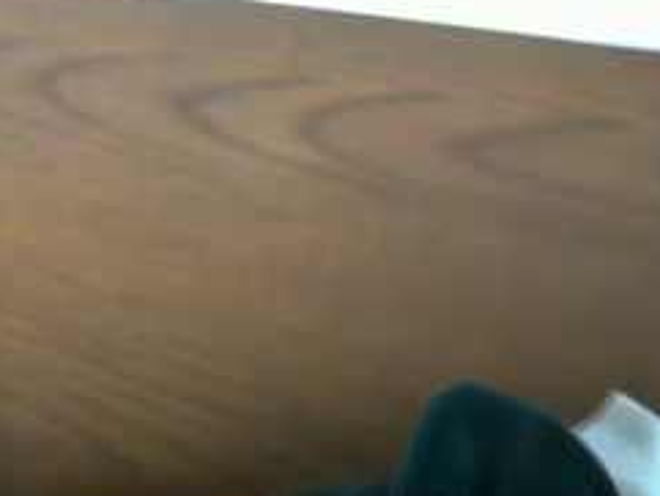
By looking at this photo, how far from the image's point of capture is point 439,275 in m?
0.522

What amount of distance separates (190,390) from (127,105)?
0.224 meters

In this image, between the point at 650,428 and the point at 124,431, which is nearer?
the point at 650,428

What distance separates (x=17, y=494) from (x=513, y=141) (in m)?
0.360

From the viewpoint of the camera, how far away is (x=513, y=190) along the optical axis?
54.4cm

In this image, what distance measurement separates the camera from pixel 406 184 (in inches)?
21.99

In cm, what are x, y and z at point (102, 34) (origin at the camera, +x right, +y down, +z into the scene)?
(-16.6, -15.7, 66.9)

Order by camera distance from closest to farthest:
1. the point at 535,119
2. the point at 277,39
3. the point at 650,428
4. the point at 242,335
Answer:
the point at 650,428
the point at 242,335
the point at 535,119
the point at 277,39

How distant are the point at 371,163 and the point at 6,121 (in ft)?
0.860

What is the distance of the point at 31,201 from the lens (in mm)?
595

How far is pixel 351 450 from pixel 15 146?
0.324m

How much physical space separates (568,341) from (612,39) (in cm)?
22.2

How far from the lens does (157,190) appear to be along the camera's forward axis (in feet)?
1.917

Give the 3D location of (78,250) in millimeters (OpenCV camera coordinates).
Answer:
(-157, 2, 569)

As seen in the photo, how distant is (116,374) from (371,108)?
0.776 feet

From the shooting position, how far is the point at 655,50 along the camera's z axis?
58.4 cm

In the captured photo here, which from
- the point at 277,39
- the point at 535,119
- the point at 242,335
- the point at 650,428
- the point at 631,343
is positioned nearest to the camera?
the point at 650,428

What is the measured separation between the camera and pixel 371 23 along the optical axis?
63.6 centimetres

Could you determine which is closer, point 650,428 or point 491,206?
point 650,428

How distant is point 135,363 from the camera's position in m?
0.521

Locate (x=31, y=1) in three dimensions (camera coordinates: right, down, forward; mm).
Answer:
(-227, -188, 698)

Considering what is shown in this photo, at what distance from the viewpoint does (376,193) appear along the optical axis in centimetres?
55.8

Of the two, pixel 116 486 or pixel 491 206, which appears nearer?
pixel 116 486
